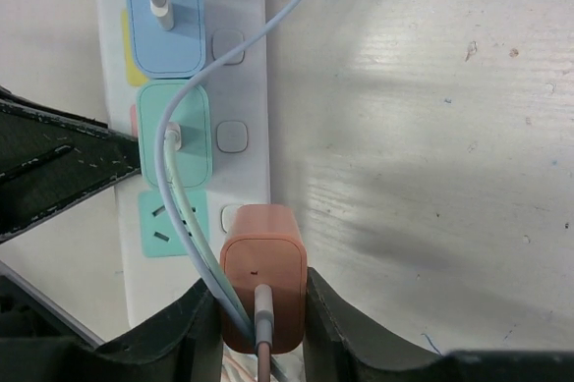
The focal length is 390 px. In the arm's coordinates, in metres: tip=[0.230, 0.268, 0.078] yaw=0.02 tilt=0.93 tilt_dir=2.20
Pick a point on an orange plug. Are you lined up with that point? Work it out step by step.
Orange plug: pixel (264, 268)
Going straight down, the gripper lands at: (342, 248)
Offset right in the image: about 0.019 m (measured in the arm's xy plane; from this camera angle, the point appears left of the landing spot)
Offset up in the image: about 0.012 m (measured in the arm's xy plane; from this camera angle, the point appears below the landing spot)
Image right, in the arm's axes = (cos(yaw), sin(yaw)) = (cos(0.02), sin(0.02)) = (1.000, 0.020)
Image up, in the arm's axes = (-sin(yaw), cos(yaw)) = (-0.020, 1.000)
Move = offset right * image right + offset up * image up = 0.019 * (1.000, 0.020) + 0.012 * (-0.020, 1.000) = (0.019, 0.012) m
Target = tip + move = (0.230, 0.268) + (0.019, 0.012) = (0.249, 0.280) m
Length of the move = sqrt(0.019^2 + 0.012^2) = 0.022 m
Lined up (within 0.02 m)? 0.022 >= 0.02, so no
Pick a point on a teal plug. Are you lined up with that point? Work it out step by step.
Teal plug: pixel (173, 131)
Going straight down, the gripper lands at: (342, 248)
Offset right in the image: about -0.032 m
Offset up in the image: about 0.056 m
Image right, in the arm's axes = (cos(yaw), sin(yaw)) = (cos(0.02), sin(0.02)) = (1.000, 0.020)
Image up, in the arm's axes = (-sin(yaw), cos(yaw)) = (-0.020, 1.000)
Move = offset right * image right + offset up * image up = -0.032 * (1.000, 0.020) + 0.056 * (-0.020, 1.000) = (-0.033, 0.055) m
Target = tip + move = (0.230, 0.268) + (-0.033, 0.055) = (0.197, 0.323) m
Length of the move = sqrt((-0.033)^2 + 0.055^2) = 0.064 m
Lined up (within 0.02 m)? 0.064 >= 0.02, so no
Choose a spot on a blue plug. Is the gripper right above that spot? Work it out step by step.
Blue plug: pixel (166, 32)
Going straight down, the gripper lands at: (342, 248)
Offset right in the image: about -0.031 m
Offset up in the image: about 0.090 m
Image right, in the arm's axes = (cos(yaw), sin(yaw)) = (cos(0.02), sin(0.02)) = (1.000, 0.020)
Image up, in the arm's axes = (-sin(yaw), cos(yaw)) = (-0.020, 1.000)
Move = offset right * image right + offset up * image up = -0.031 * (1.000, 0.020) + 0.090 * (-0.020, 1.000) = (-0.033, 0.089) m
Target = tip + move = (0.230, 0.268) + (-0.033, 0.089) = (0.197, 0.357) m
Length of the move = sqrt((-0.033)^2 + 0.089^2) = 0.095 m
Lined up (within 0.02 m)? 0.095 >= 0.02, so no
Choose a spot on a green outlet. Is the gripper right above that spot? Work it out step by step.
Green outlet: pixel (163, 225)
Going straight down, the gripper lands at: (342, 248)
Offset right in the image: about -0.070 m
Offset up in the image: about 0.012 m
Image right, in the arm's axes = (cos(yaw), sin(yaw)) = (cos(0.02), sin(0.02)) = (1.000, 0.020)
Image up, in the arm's axes = (-sin(yaw), cos(yaw)) = (-0.020, 1.000)
Move = offset right * image right + offset up * image up = -0.070 * (1.000, 0.020) + 0.012 * (-0.020, 1.000) = (-0.070, 0.011) m
Target = tip + move = (0.230, 0.268) + (-0.070, 0.011) = (0.160, 0.279) m
Length of the move = sqrt((-0.070)^2 + 0.011^2) = 0.071 m
Lined up (within 0.02 m)? 0.071 >= 0.02, so no
